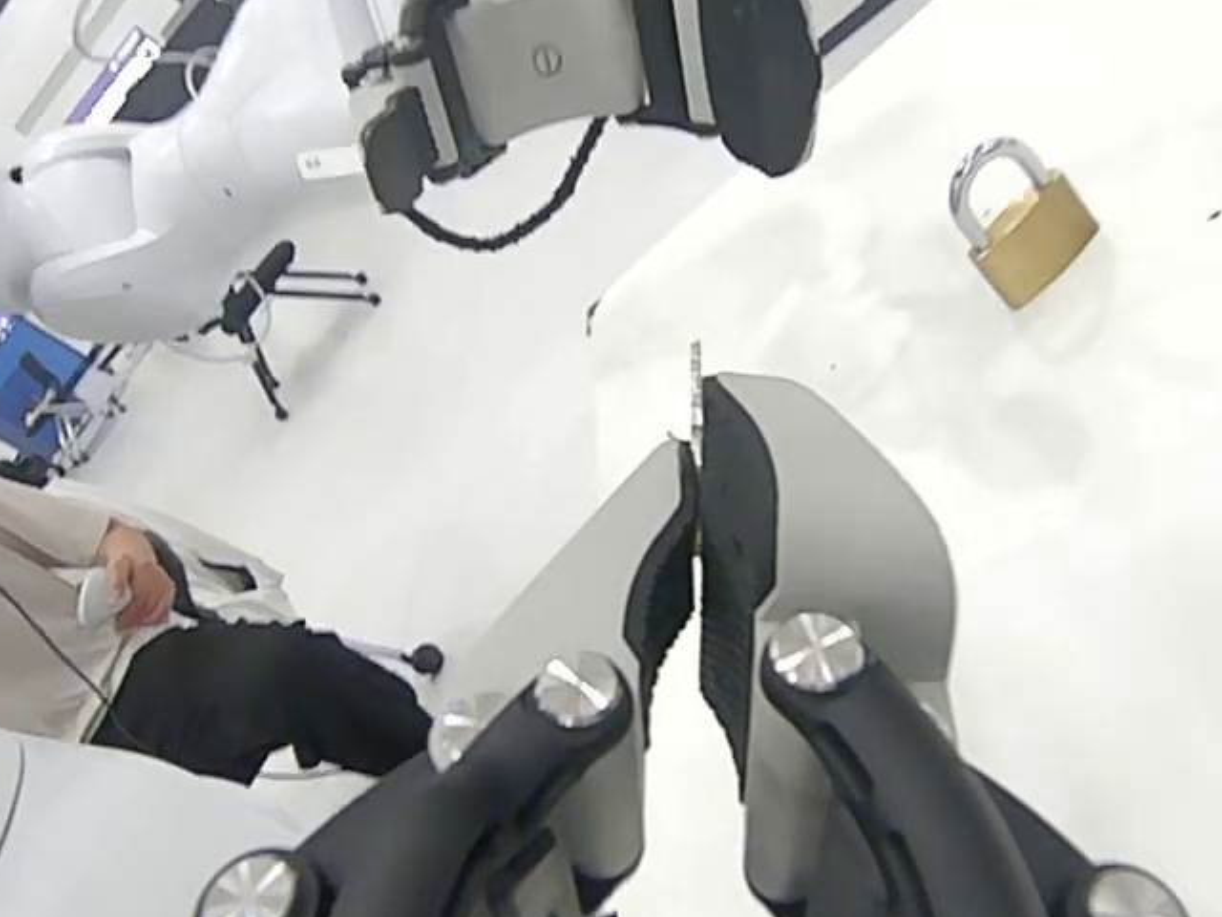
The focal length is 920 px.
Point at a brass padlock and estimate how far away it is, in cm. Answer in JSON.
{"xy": [1045, 228], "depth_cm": 33.5}
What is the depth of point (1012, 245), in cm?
33.7
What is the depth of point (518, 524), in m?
2.088
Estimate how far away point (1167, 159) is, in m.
0.334
